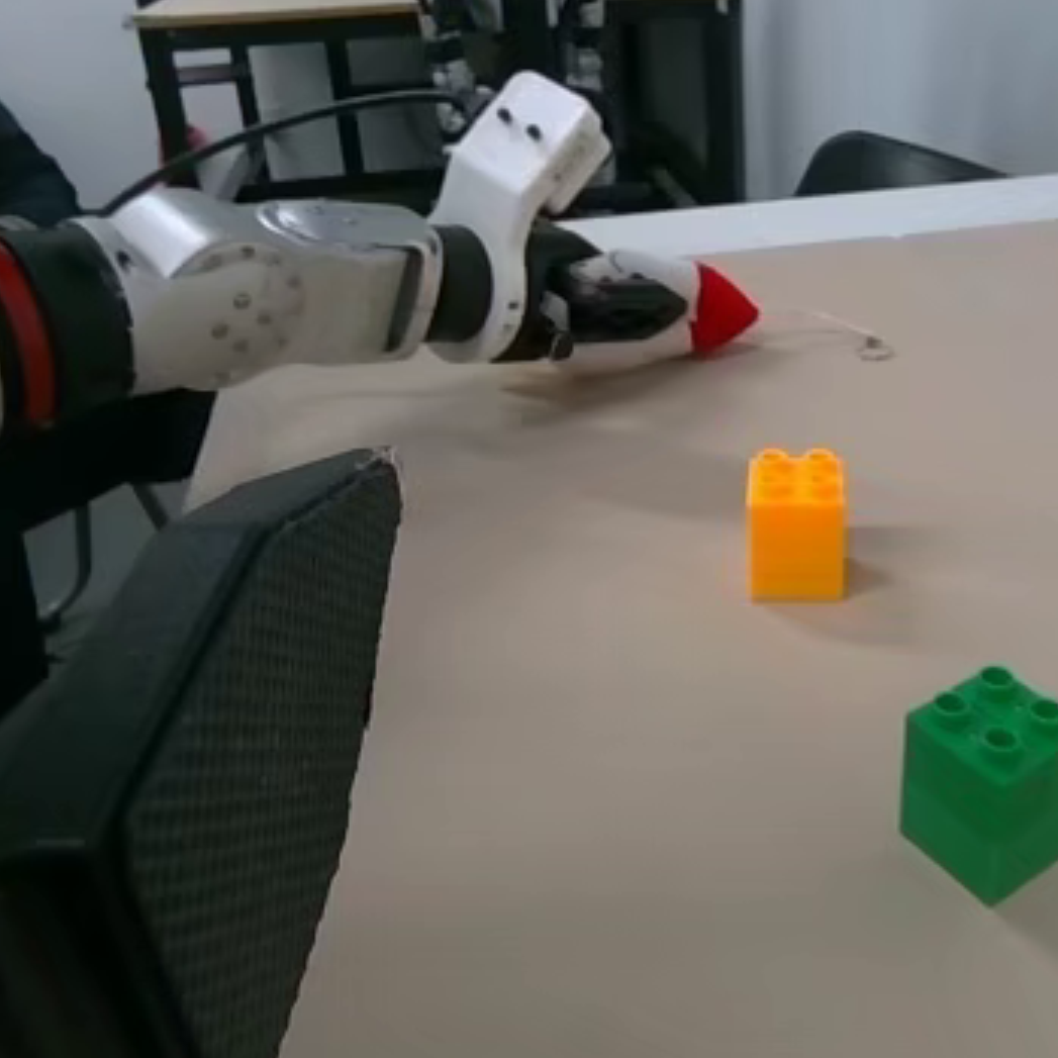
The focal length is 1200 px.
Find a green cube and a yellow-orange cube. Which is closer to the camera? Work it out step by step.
Green cube: pixel (995, 756), depth ~ 25.9 cm
Yellow-orange cube: pixel (798, 522), depth ~ 36.6 cm
Comparison: 25.9 < 36.6
Answer: green cube
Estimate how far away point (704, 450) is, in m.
0.472
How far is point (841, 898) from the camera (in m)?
0.271
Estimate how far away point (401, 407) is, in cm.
51.4
